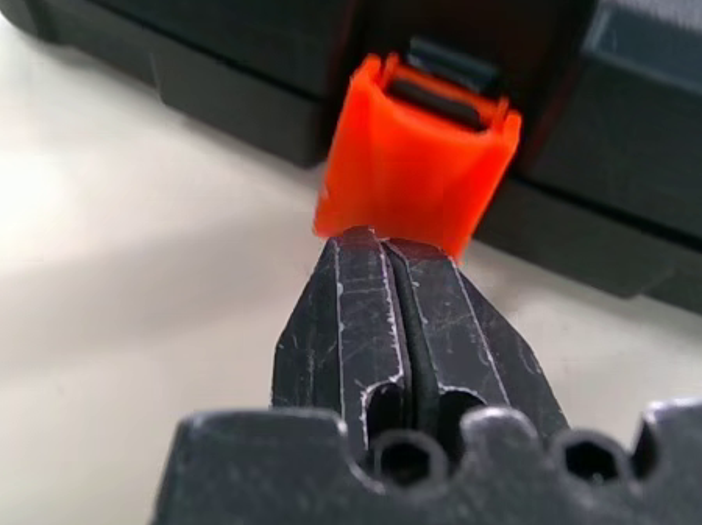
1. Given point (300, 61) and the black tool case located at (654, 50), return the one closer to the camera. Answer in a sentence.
The nearer one is the black tool case located at (654, 50).
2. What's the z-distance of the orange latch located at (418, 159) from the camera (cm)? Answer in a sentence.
It's about 9.9 centimetres away.
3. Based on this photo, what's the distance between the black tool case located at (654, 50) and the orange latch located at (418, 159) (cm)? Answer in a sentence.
It's about 3.7 centimetres.
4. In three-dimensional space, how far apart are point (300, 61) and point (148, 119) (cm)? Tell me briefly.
About 5.3 centimetres, straight-line.
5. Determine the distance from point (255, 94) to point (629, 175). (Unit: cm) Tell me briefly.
Somewhere around 7.3 centimetres.
